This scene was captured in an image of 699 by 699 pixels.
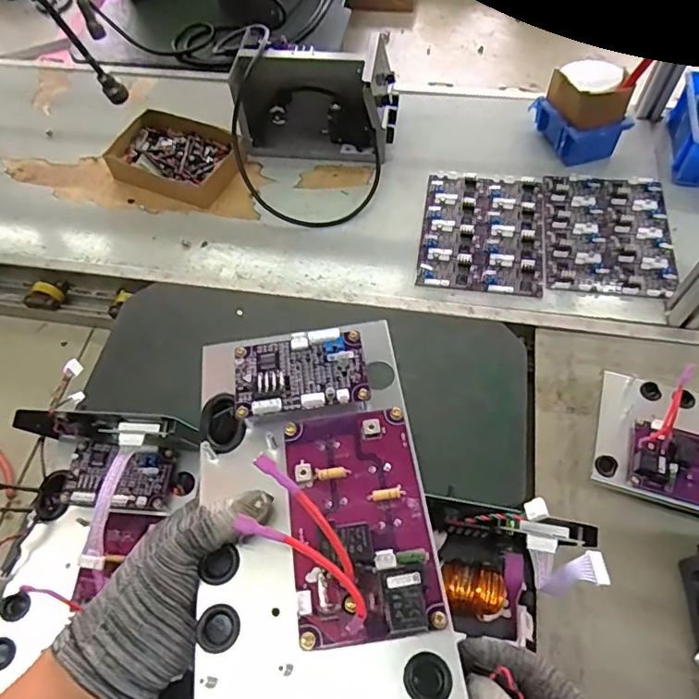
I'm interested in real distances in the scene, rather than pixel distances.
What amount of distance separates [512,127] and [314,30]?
0.50 metres

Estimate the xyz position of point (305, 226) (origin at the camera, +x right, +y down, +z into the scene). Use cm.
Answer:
(-7.4, -20.6, 90.2)

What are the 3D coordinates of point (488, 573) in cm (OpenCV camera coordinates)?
(13.1, 21.1, 50.3)

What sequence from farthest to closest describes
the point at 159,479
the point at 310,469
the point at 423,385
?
the point at 423,385 → the point at 159,479 → the point at 310,469

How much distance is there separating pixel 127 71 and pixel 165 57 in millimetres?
108

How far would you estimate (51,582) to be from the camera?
50.3cm

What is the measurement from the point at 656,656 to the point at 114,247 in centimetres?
91.4

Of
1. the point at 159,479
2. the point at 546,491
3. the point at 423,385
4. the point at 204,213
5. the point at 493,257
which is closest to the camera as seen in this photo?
the point at 159,479

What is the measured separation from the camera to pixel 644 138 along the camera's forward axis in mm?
958

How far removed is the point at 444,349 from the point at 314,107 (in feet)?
1.64

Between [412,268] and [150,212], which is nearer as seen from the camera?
[412,268]

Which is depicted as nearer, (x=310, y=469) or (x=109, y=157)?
(x=310, y=469)

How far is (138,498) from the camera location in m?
0.50

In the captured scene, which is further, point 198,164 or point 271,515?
point 198,164

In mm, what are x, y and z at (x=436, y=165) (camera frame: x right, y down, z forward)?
(153, -320, 935)

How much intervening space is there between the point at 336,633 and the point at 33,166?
1035 millimetres

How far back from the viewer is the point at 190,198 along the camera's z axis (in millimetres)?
909

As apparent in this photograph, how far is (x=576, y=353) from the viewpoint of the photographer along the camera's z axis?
0.74 meters

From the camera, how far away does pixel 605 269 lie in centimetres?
79.6

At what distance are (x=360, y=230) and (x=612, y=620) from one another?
2.066 ft

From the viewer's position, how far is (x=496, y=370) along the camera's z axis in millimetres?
724

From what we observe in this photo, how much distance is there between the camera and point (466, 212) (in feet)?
2.86

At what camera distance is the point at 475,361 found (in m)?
0.74
